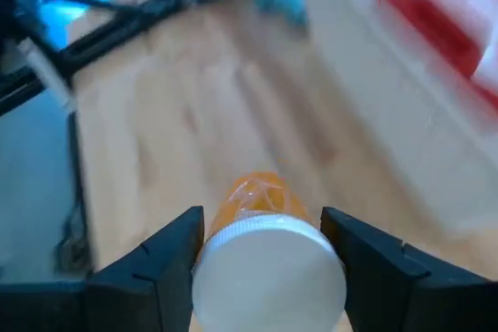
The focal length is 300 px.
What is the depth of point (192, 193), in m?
0.455
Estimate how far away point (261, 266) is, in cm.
7.9
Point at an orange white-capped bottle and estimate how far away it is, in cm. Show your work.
Position in the image: (268, 281)
Edges: (201, 252), (334, 252)
Size in the image = 334 − 201 = 133 px
Real size ≈ 3.5 cm
Depth = focal length × real size ÷ size in the image = 300 × 3.5 ÷ 133 = 7.9 cm
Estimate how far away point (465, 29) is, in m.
0.329
